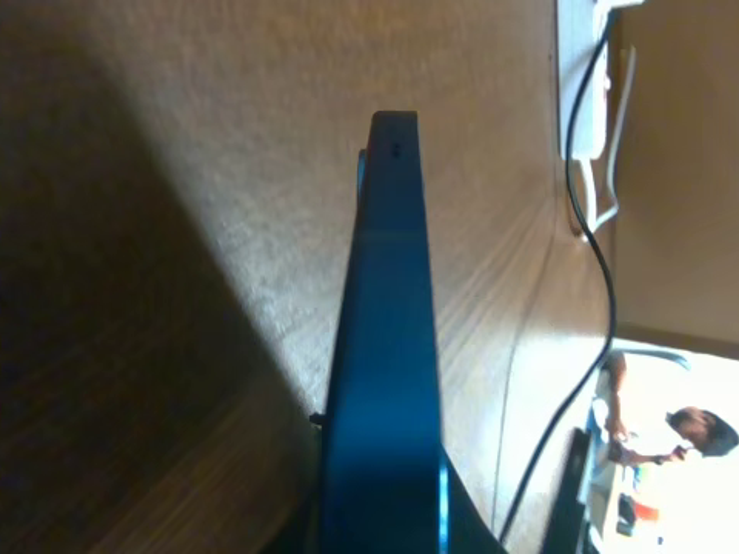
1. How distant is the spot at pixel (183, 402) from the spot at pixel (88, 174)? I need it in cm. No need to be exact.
5
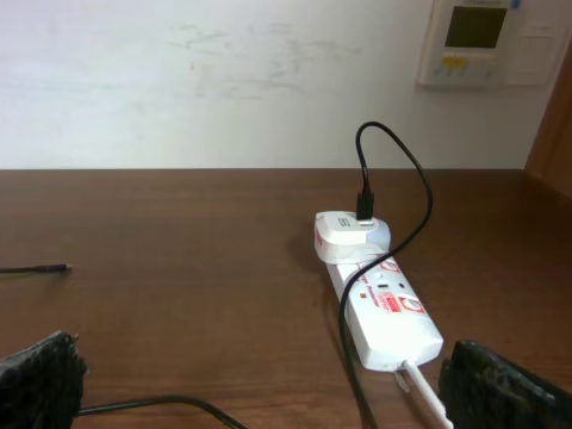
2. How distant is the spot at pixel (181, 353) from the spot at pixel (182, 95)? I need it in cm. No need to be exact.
38
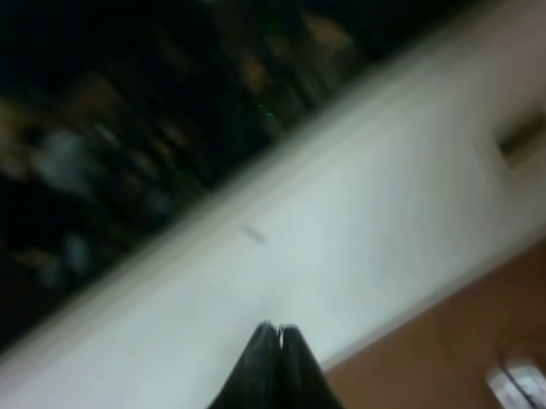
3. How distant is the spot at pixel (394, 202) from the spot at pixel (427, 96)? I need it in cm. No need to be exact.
16
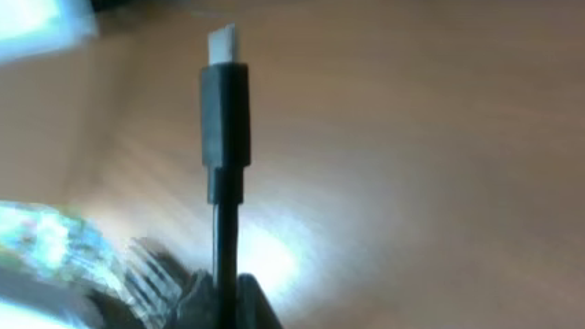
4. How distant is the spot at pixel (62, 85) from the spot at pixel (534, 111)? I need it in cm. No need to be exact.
77
